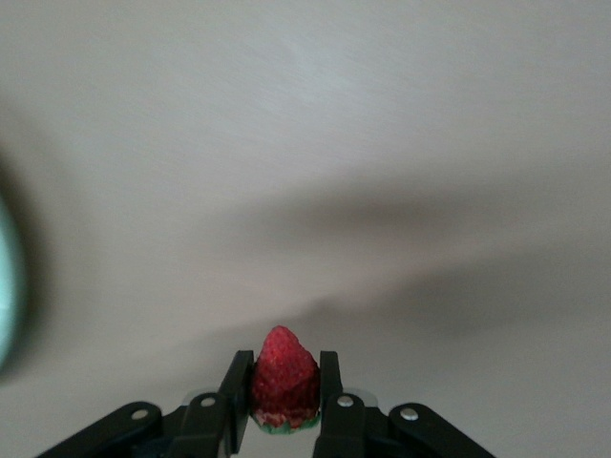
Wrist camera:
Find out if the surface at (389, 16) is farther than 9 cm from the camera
yes
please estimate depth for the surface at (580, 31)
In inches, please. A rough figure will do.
Relative to the camera, the surface at (580, 31) sits at a depth of 6 in.
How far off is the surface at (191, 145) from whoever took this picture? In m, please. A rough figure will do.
The surface at (191, 145) is at a depth of 0.19 m.
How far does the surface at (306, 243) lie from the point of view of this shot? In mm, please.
The depth of the surface at (306, 243) is 193 mm.
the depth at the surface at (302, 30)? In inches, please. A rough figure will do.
The estimated depth of the surface at (302, 30) from the camera is 7 in.
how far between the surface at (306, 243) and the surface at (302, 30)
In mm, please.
Going straight from the surface at (306, 243) to the surface at (302, 30) covers 102 mm.
